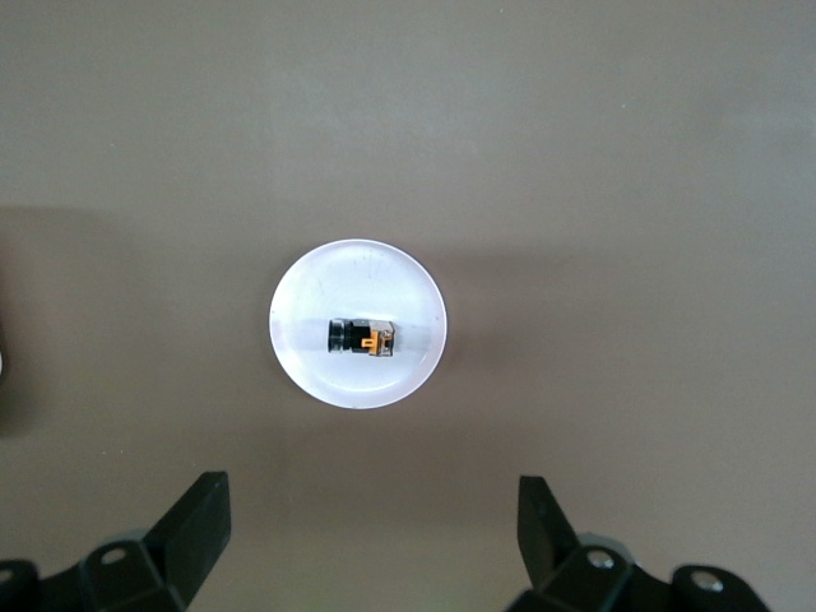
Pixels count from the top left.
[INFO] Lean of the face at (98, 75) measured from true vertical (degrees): 90 deg
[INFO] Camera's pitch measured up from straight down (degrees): 14 deg
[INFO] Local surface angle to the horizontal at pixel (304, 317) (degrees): 4 deg
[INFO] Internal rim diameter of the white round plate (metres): 0.175 meters
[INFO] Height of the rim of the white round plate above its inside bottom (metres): 0.015 meters
